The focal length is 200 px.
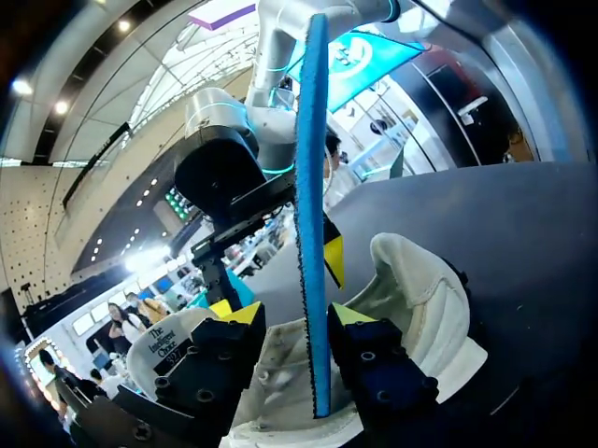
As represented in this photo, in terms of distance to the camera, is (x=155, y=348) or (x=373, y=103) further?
(x=373, y=103)

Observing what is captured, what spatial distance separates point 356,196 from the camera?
2.611ft

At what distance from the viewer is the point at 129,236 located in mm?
5020

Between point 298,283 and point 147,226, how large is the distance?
7.217 metres

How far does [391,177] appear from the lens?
85.0 centimetres

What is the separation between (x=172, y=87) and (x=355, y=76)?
224.04 inches

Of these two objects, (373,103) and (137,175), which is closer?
(373,103)

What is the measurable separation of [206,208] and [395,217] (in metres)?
0.362

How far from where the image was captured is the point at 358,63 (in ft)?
3.162

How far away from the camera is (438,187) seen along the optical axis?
1.063 ft

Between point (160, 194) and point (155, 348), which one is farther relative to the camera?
point (160, 194)

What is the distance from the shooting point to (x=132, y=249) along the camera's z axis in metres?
5.021

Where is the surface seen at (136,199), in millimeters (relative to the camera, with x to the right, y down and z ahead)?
(-5545, -1016, 5123)

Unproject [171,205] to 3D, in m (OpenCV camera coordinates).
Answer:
(-4.384, -0.796, 5.865)

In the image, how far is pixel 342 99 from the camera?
110.8cm

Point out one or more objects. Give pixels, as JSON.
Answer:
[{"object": "insole", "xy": [312, 232]}]

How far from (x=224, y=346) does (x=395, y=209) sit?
43.7cm

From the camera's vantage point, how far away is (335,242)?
0.159m
